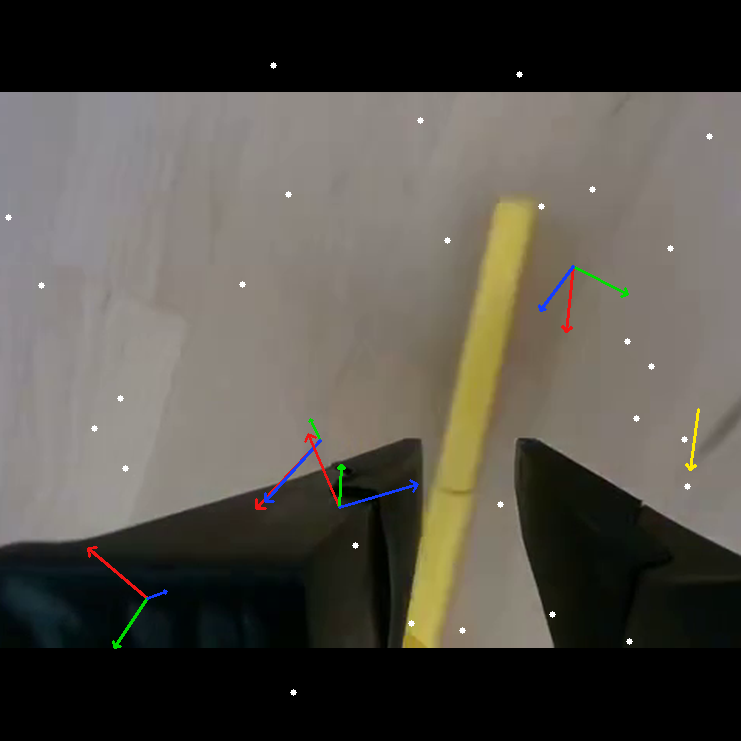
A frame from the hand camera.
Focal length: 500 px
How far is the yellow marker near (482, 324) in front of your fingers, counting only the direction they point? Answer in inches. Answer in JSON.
{"estimate_in": 1.1}

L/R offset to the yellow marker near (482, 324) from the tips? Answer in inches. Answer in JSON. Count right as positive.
{"right_in": 0.3}

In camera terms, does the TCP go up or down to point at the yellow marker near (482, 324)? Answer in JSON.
{"estimate": "up"}

